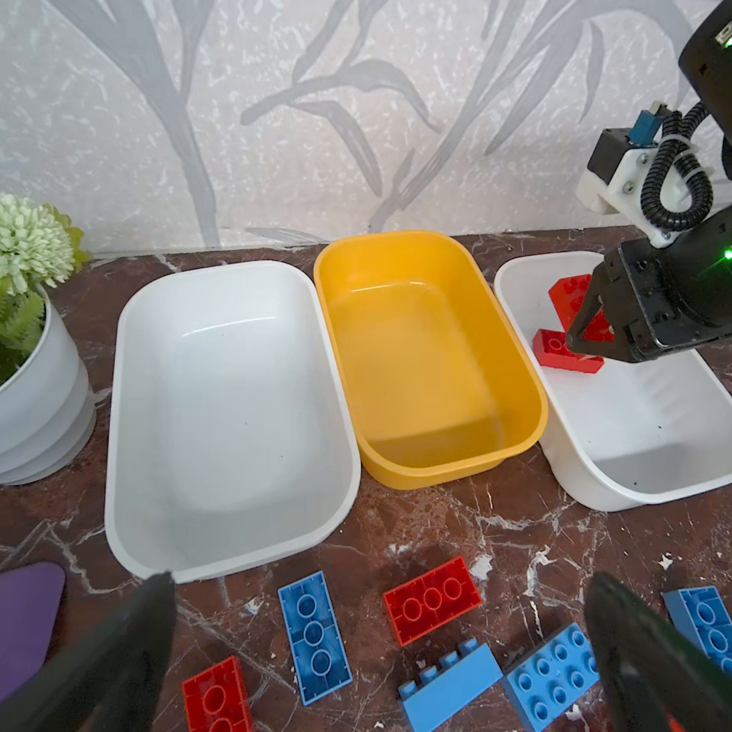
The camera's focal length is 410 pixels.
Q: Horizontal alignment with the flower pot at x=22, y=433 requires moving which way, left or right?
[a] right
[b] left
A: [b]
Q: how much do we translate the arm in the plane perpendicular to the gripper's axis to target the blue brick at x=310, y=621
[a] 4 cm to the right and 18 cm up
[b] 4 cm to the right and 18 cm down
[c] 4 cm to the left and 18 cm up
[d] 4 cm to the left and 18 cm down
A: [d]
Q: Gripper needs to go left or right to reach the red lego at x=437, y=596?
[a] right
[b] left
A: [a]
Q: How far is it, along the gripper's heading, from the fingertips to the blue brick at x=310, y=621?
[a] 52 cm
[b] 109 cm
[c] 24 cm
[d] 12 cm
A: [d]
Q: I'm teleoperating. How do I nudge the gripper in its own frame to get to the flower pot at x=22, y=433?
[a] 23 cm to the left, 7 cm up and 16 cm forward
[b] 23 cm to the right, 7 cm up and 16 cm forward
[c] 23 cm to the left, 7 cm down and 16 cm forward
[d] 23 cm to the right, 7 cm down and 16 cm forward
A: [c]
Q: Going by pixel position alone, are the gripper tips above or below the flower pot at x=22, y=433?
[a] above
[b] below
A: [b]
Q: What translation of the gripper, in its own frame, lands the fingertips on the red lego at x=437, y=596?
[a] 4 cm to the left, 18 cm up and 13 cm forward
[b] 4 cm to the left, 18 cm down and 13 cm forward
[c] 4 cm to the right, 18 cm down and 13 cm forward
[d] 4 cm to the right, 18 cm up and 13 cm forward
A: [c]
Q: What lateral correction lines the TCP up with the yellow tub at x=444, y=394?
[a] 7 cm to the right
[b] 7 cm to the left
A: [a]
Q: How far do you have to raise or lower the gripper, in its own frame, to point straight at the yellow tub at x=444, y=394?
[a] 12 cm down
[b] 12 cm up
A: [a]
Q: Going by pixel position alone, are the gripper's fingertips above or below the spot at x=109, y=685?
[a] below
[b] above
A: [b]
